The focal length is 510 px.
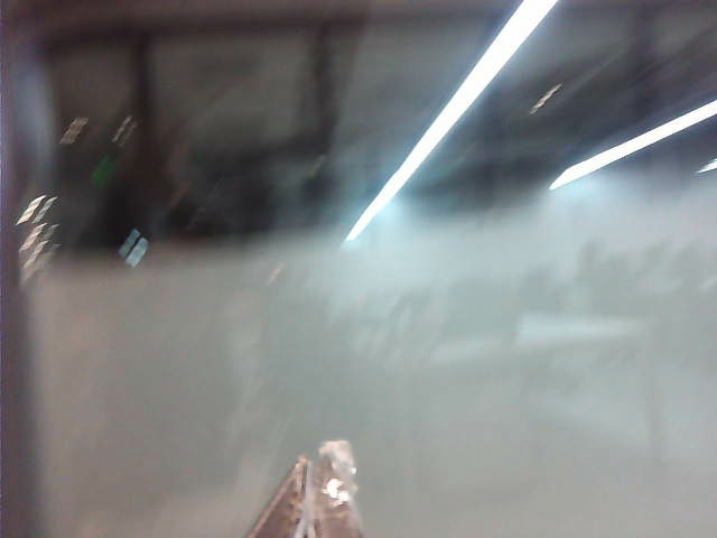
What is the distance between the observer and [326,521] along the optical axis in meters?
0.08

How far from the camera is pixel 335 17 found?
261.0 centimetres
